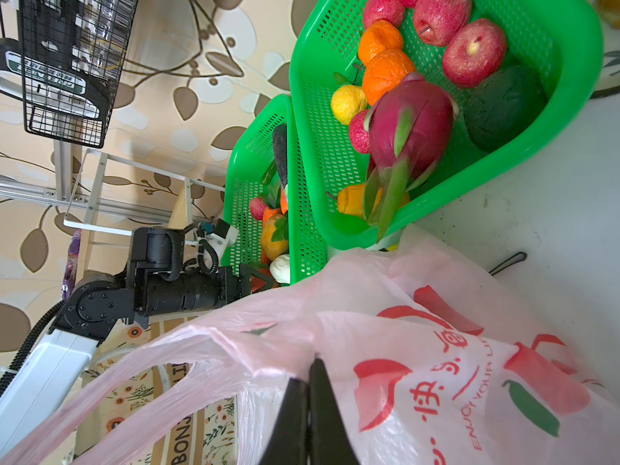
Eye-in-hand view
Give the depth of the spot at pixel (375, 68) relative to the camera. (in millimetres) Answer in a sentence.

The spot at pixel (375, 68) lies at roughly 323 millimetres from the camera.

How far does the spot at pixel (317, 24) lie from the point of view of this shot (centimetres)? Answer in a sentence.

From where the picture was taken, the spot at pixel (317, 24) is about 40.9 centimetres away.

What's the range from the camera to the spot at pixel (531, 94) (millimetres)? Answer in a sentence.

Along the camera's viewing axis, the spot at pixel (531, 94) is 200 millimetres out.

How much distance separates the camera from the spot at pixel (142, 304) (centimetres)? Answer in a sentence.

The depth of the spot at pixel (142, 304) is 35.7 centimetres.

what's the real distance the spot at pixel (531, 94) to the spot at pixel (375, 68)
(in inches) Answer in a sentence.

Measured point to point, the spot at pixel (531, 94) and the spot at pixel (375, 68) are 7.0 inches apart.

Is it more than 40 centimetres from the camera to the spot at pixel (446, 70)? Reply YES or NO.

NO.

